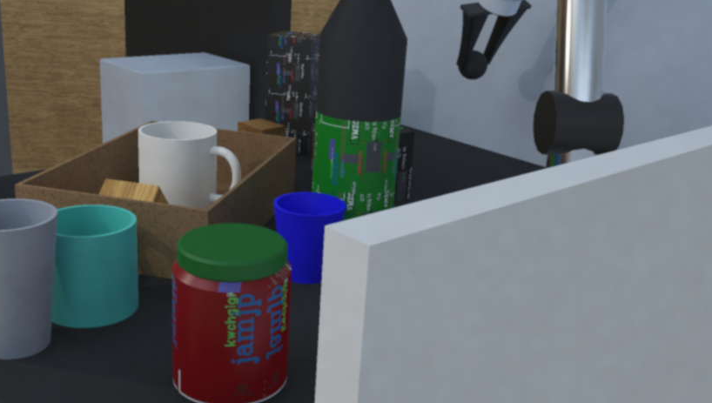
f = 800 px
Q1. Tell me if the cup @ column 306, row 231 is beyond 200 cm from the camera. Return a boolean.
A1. false

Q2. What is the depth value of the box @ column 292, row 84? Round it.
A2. 119 cm

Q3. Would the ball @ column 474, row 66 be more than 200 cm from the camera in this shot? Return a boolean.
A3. false

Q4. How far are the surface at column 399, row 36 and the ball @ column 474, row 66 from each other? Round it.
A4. 39 cm

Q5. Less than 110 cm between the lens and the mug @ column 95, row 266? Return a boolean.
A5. true

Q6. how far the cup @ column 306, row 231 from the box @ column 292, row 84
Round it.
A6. 48 cm

